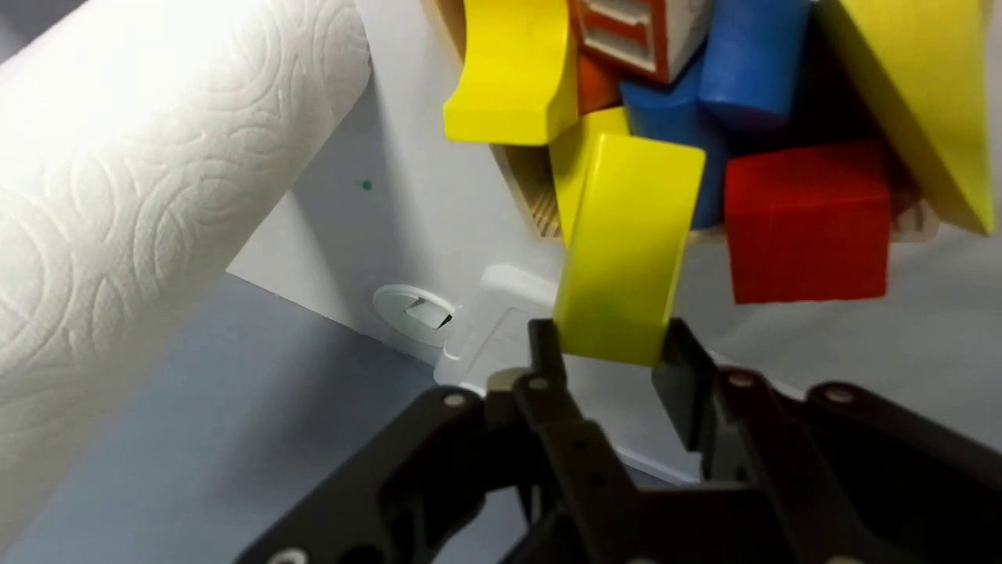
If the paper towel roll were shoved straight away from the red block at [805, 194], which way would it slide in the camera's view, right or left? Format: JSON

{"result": "left"}

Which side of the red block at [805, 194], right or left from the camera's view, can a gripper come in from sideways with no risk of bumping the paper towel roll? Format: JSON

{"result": "right"}

